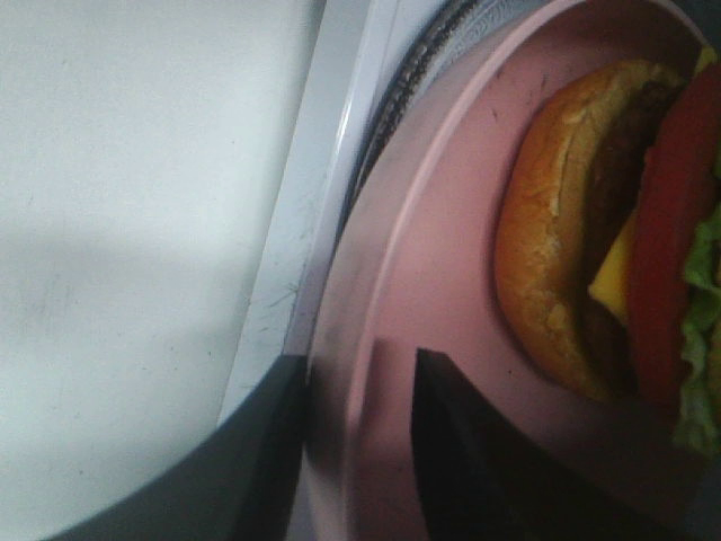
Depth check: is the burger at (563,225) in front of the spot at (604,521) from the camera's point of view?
No.
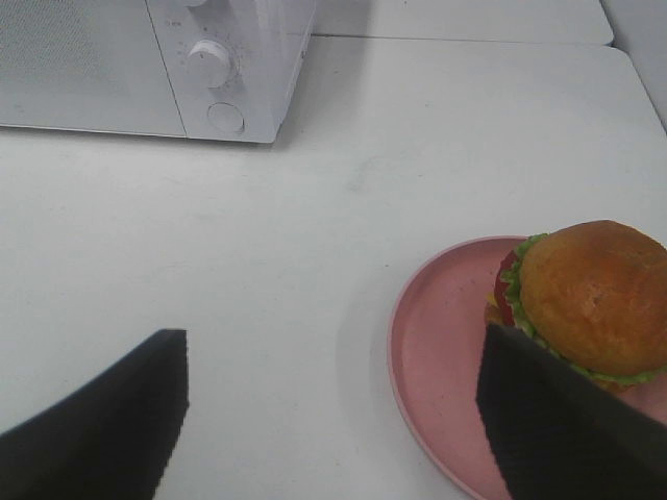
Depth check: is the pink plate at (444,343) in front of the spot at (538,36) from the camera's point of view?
Yes.
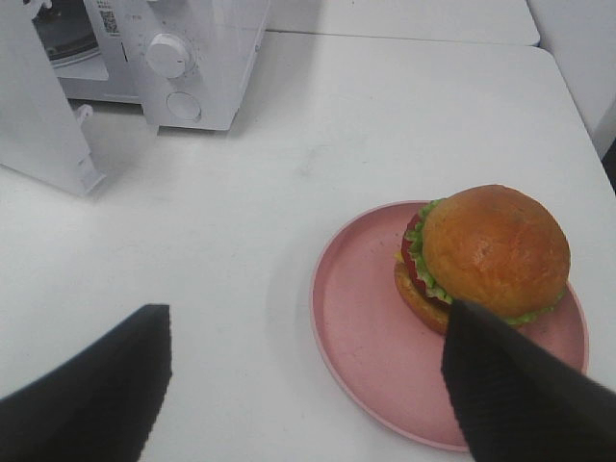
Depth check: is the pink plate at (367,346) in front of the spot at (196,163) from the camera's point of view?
Yes.
